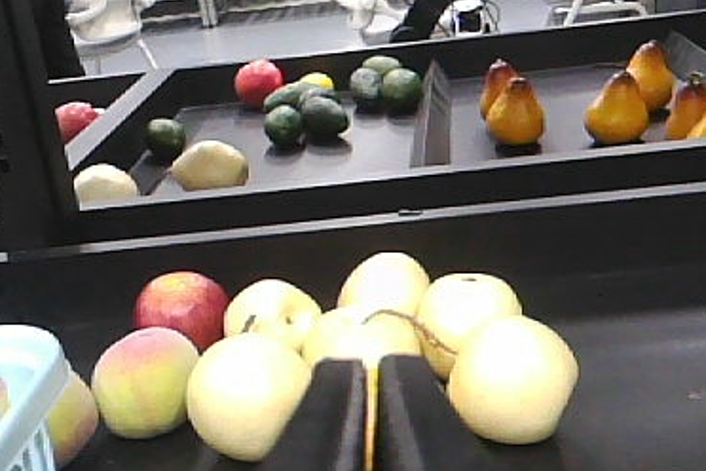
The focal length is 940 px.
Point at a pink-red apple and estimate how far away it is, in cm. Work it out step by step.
Pixel: (143, 373)
Edge pixels: (131, 436), (153, 326)
Size in pixels = √((153 - 131)² + (436 - 326)²) = 112 px
Physical size ≈ 7.9 cm
Depth = focal length · physical size / size in pixels = 940 · 7.9 / 112 = 66.3 cm
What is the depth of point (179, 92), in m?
1.60
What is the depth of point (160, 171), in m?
1.29
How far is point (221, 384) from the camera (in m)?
0.61
